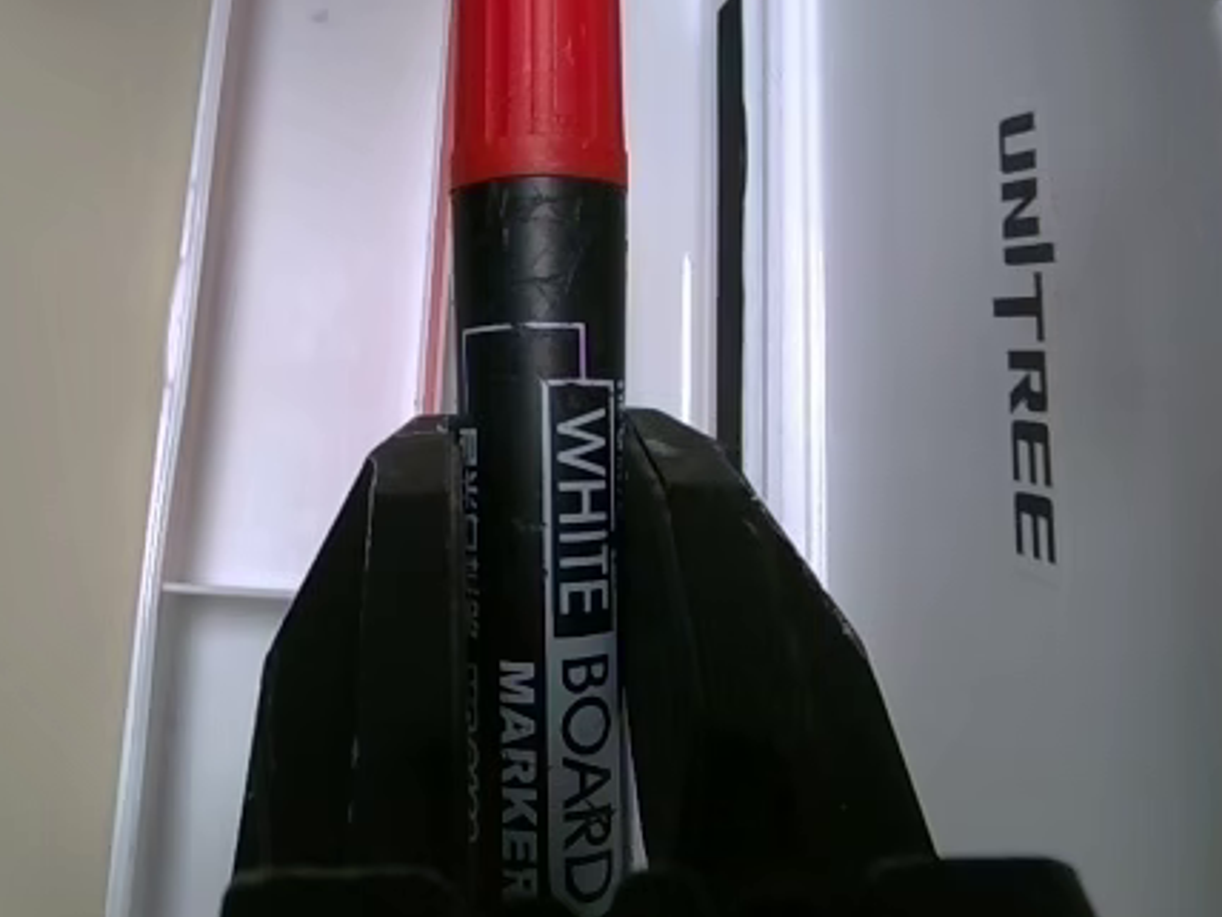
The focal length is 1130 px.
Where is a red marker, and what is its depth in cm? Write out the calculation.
Position in the image: (538, 18)
Endpoints: (461, 394), (620, 394)
Apparent size = 620 - 461 = 159 px
Actual size ≈ 1.5 cm
Distance = focal length * actual size / apparent size = 1130 * 1.5 / 159 = 10.7 cm
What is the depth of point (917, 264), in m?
0.151
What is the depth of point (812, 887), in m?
0.065
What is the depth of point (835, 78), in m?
0.176
